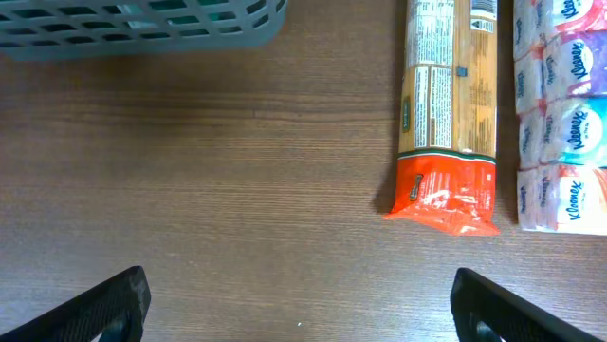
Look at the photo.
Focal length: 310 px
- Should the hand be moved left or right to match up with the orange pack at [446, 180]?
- Right, judging by the image.
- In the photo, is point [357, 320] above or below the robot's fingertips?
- In the photo, point [357, 320] is below the robot's fingertips.
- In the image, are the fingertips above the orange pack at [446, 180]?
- No.
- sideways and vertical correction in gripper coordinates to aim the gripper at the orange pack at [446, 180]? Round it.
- Shift 0.12 m right and 0.04 m down.
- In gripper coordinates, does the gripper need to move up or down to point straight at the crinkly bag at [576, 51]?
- Move the gripper up.
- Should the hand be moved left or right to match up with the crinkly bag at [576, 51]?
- Right, judging by the image.
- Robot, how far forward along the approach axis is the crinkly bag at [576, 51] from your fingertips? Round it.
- 0.19 m forward.
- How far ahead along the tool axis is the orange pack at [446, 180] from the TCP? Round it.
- 0.16 m more.
